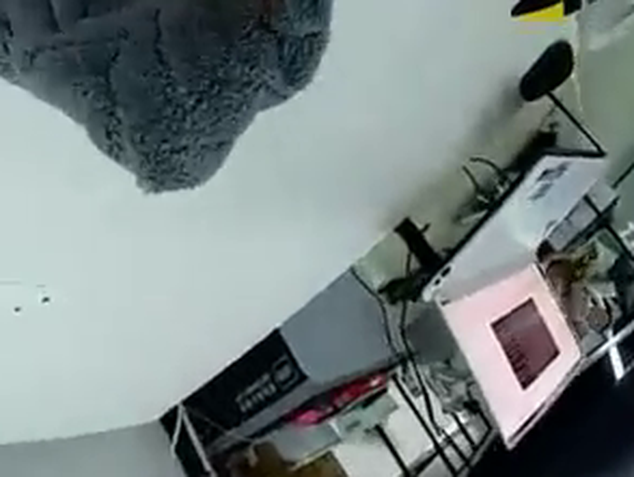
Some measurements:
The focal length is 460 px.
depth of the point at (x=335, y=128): 42.3 cm
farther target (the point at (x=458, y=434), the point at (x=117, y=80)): The point at (x=458, y=434)
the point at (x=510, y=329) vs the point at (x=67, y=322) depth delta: 17.8 cm
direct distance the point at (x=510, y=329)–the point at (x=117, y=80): 66.1 cm
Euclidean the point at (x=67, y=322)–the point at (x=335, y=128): 36.9 cm
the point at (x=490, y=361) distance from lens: 58.1 cm
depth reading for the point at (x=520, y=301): 69.4 cm
